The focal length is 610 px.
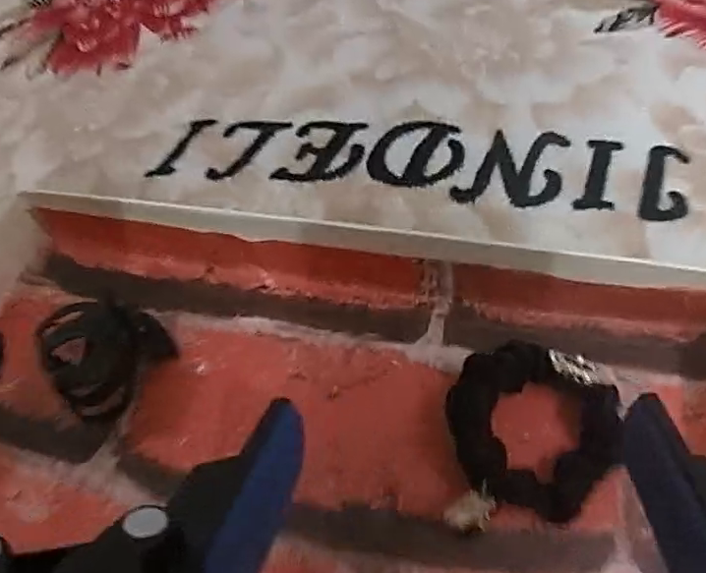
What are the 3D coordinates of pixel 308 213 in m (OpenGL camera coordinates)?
(-0.021, 0.033, -0.281)

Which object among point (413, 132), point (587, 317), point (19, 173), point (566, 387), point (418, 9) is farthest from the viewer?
point (418, 9)

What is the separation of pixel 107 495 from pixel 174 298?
9.0cm

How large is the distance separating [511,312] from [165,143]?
0.220m

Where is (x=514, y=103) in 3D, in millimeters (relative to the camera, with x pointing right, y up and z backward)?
(87, 100, -313)

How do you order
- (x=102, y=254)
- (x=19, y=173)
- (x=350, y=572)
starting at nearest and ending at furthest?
(x=350, y=572) < (x=102, y=254) < (x=19, y=173)

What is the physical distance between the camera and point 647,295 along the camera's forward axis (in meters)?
0.209

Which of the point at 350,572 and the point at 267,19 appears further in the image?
the point at 267,19

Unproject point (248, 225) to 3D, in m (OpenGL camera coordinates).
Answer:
(-0.043, 0.024, -0.244)

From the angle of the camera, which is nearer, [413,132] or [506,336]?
[506,336]

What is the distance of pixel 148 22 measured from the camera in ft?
1.481

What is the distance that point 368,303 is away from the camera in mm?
244

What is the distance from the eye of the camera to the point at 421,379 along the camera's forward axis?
220mm

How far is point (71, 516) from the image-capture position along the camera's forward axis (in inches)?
7.89

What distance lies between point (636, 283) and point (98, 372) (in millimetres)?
198

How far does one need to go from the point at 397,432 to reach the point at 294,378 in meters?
0.045

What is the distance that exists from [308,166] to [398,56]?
10.9 cm

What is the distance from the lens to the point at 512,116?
30.6 cm

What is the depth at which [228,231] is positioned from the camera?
9.74 inches

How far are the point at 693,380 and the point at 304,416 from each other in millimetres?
146

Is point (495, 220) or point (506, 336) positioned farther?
point (495, 220)

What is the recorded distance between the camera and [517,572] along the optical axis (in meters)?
0.172

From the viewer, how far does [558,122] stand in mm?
299
